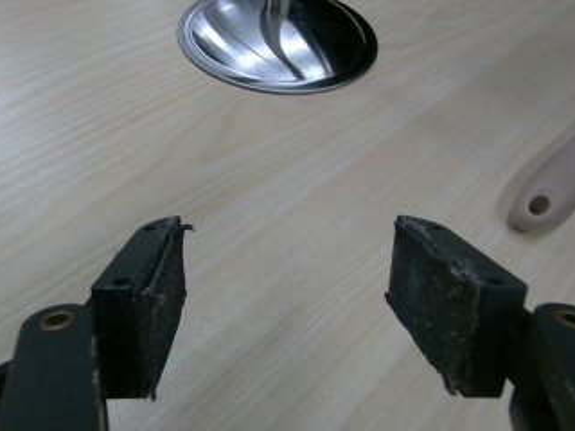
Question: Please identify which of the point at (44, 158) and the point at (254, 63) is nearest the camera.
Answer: point at (44, 158)

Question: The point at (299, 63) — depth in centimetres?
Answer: 26.5

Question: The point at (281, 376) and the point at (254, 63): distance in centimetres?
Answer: 19.8

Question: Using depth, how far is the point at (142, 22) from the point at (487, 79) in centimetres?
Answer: 25.6

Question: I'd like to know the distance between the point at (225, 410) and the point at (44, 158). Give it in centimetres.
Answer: 15.4

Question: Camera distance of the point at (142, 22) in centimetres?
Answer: 28.2

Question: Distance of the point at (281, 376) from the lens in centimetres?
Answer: 14.7

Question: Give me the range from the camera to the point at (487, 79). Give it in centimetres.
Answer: 29.2

